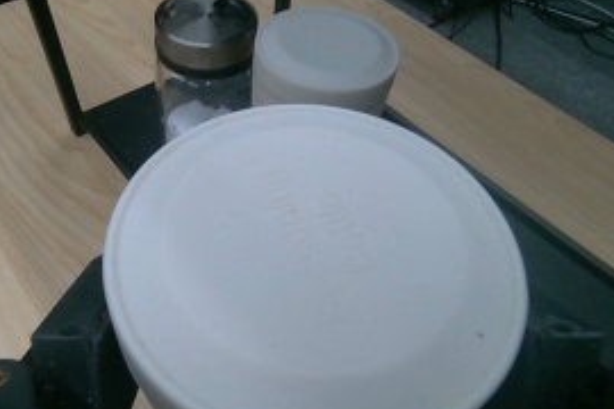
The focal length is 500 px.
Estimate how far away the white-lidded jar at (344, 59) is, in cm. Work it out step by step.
Real span ~ 5.4 cm
Endpoints: (255, 53), (398, 64)
Span in the image = sqrt((398 - 255)**2 + (64 - 53)**2) = 143 px
Depth = focal length * real span / span in the image = 500 * 5.4 / 143 = 18.9 cm
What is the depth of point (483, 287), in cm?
6.8
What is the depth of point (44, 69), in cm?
41.0
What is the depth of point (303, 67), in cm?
18.1
